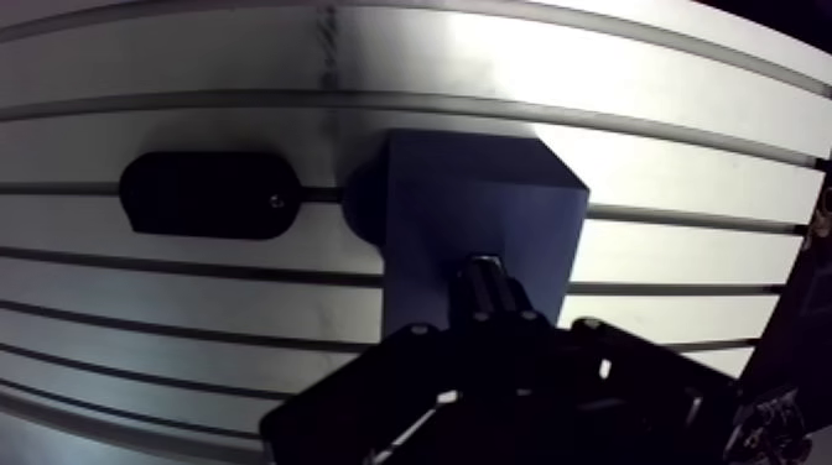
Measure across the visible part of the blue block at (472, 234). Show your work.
Actual size: about 7.3 cm
Opposite edges: (387, 232), (579, 237)
Size in pixels = sqrt((579 - 387)^2 + (237 - 232)^2) = 192 px
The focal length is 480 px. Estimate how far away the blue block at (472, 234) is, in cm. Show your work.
Depth = focal length * actual size / size in pixels = 480 * 7.3 / 192 = 18.2 cm
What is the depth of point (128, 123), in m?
0.22
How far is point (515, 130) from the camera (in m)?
0.23
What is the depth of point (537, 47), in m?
0.20
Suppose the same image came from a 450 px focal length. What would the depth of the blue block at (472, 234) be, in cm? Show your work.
Depth = focal length * actual size / size in pixels = 450 * 7.3 / 192 = 17.1 cm
